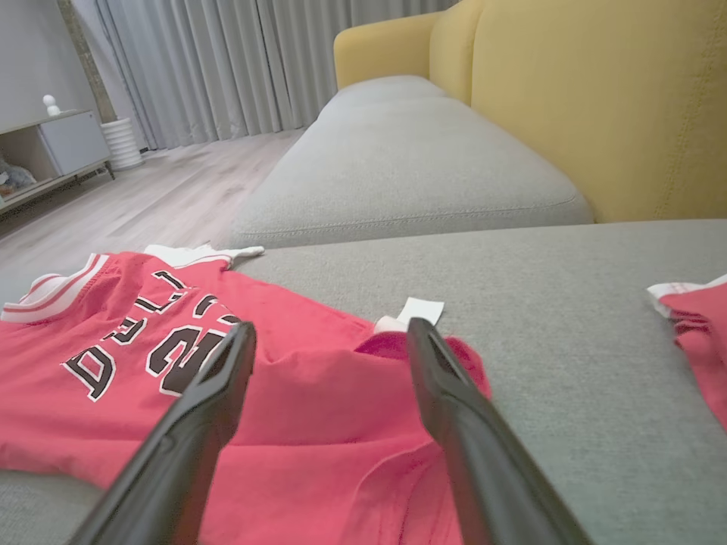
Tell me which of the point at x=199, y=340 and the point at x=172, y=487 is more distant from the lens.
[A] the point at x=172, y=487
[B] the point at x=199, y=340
[B]
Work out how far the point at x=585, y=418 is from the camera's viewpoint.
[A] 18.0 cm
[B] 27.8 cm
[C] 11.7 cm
[A]
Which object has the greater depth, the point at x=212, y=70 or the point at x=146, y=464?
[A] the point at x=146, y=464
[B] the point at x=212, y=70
[B]
